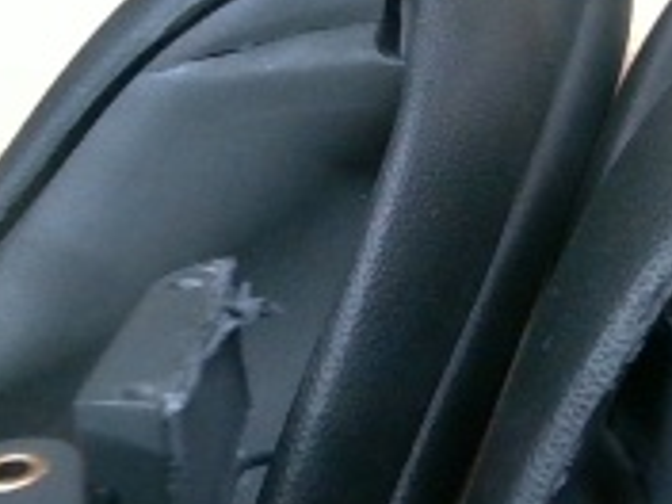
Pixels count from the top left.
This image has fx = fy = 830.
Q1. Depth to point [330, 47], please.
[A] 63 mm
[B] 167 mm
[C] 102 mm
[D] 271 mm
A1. [B] 167 mm

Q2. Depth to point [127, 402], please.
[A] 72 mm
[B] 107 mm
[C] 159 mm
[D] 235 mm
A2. [A] 72 mm

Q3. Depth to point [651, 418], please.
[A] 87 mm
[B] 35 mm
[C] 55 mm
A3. [A] 87 mm

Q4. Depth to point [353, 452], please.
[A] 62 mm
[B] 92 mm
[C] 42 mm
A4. [B] 92 mm

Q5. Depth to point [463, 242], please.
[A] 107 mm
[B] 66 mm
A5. [A] 107 mm

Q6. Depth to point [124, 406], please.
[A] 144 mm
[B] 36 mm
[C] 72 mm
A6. [C] 72 mm

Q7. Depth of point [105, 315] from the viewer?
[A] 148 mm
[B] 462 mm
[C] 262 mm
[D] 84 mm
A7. [A] 148 mm

